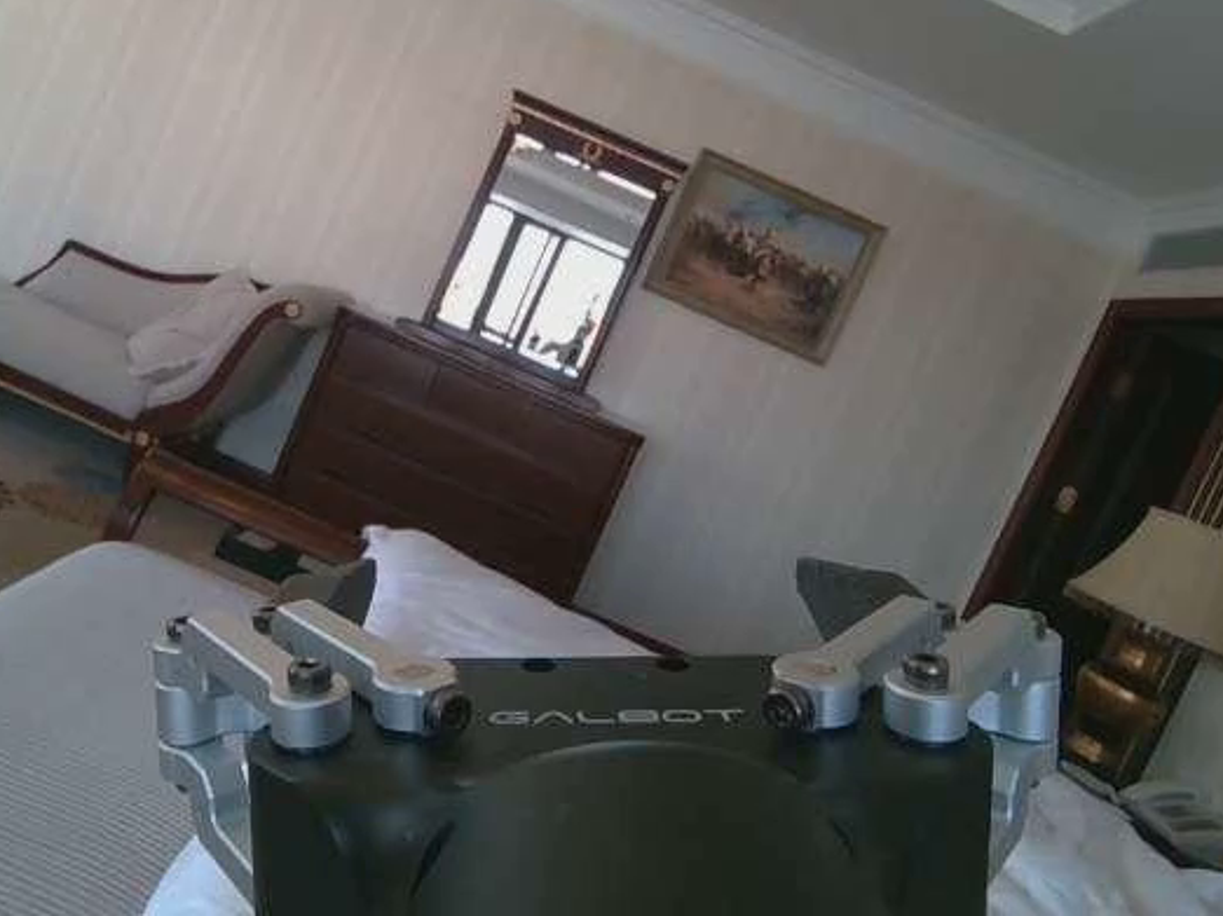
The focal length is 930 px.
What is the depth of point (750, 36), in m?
3.633
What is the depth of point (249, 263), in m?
3.696
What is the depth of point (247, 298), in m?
3.322
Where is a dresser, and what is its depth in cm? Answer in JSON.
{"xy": [422, 436], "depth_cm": 325.5}
